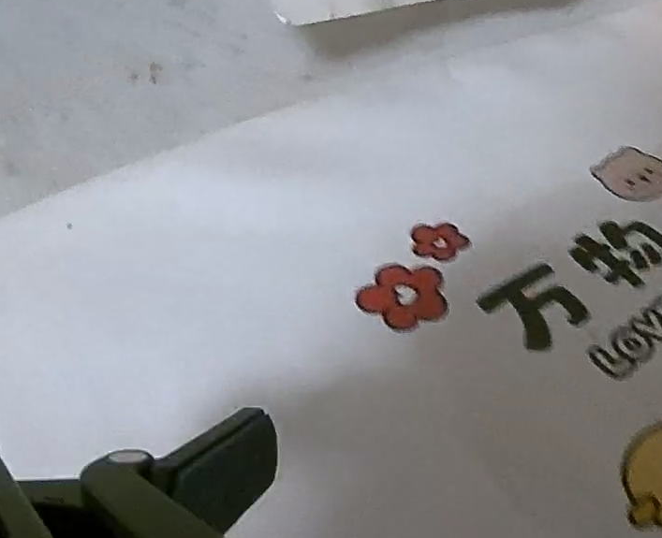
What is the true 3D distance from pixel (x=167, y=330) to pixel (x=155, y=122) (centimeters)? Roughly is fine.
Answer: ~11 centimeters
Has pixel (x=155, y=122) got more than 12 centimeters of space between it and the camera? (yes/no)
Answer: yes
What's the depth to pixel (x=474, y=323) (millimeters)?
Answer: ~228 millimeters
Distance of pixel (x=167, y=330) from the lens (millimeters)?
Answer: ~235 millimeters
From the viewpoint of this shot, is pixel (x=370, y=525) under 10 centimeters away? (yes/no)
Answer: no
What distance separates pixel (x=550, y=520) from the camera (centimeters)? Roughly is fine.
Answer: ~18 centimeters
